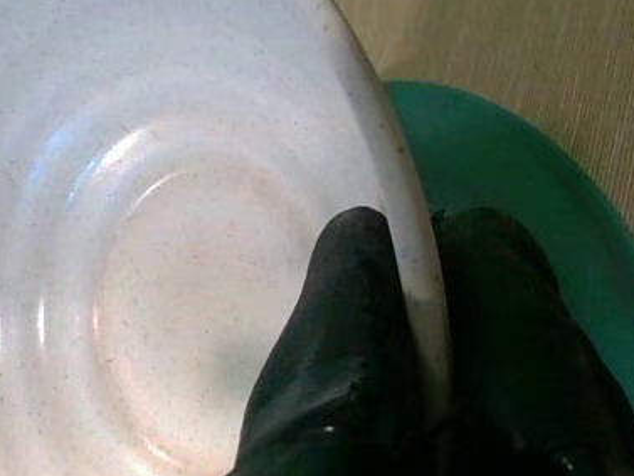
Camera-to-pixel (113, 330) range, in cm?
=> About 16.1 centimeters
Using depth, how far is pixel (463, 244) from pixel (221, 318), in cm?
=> About 7.8 centimeters
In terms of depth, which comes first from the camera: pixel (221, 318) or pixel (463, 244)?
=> Pixel (463, 244)
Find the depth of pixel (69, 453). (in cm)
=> About 16.3 centimeters
